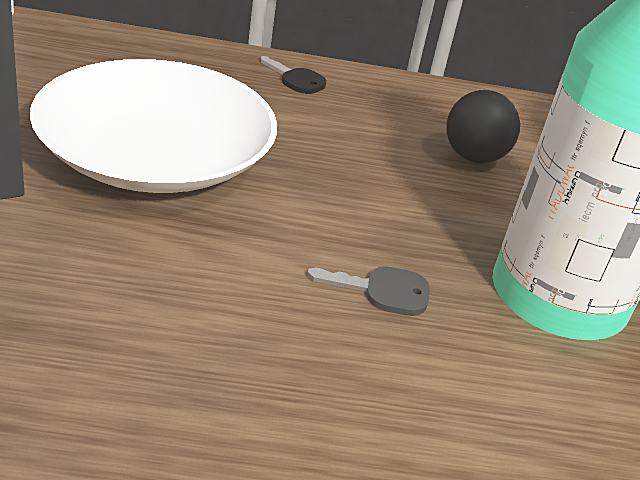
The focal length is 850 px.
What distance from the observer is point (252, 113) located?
0.444 meters

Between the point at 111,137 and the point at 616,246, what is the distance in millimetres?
248

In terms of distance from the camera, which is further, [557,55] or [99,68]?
[557,55]

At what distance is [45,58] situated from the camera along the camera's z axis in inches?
19.47

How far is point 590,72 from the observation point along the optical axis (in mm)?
312

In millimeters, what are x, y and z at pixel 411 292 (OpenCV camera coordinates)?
(40, 23, 371)

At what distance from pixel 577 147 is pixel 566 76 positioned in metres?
0.028

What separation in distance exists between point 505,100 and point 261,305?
18.9 centimetres

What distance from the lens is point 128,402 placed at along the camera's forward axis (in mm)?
303

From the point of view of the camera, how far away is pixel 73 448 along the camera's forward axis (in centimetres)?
28.4

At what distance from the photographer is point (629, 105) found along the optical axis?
0.999 feet

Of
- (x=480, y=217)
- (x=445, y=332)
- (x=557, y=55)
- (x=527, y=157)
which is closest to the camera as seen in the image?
(x=445, y=332)

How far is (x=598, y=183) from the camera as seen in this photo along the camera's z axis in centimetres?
32.4

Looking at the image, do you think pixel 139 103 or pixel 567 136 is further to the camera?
pixel 139 103

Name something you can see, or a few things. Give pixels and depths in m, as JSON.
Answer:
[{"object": "key", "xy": [383, 288], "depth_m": 0.370}]

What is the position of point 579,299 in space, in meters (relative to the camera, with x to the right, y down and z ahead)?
(0.108, 0.025, 0.355)

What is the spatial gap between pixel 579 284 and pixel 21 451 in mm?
223

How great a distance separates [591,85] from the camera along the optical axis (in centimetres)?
31.3
